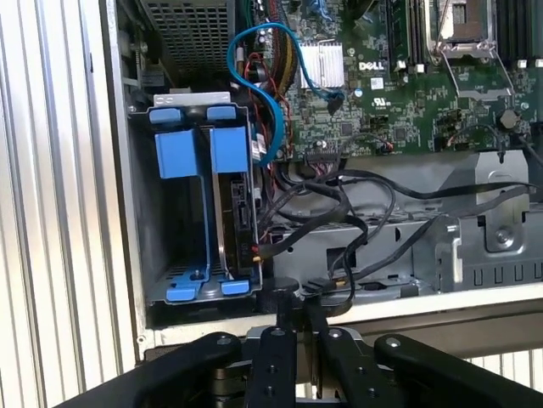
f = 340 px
I'm checking: the green motherboard seen at (407,93) further than 820 mm from the camera? Write 1 for yes and 0 for no. -> 0
I'm checking: the point at (498,155) further than 100 mm from the camera? Write 1 for yes and 0 for no. -> 1
I'm checking: the point at (403,163) further than 670 mm from the camera? Write 1 for yes and 0 for no. -> 0
I'm checking: the point at (472,190) further than 440 mm from the camera? Write 1 for yes and 0 for no. -> 0
I'm checking: the point at (361,145) further than 800 mm from the camera? Write 1 for yes and 0 for no. -> 0
I'm checking: the point at (135,97) further than 150 mm from the camera? Write 1 for yes and 0 for no. -> 1
The point at (498,155) from the green motherboard seen at (407,93), distance? Measure in millimeters. -> Approximately 116 mm.
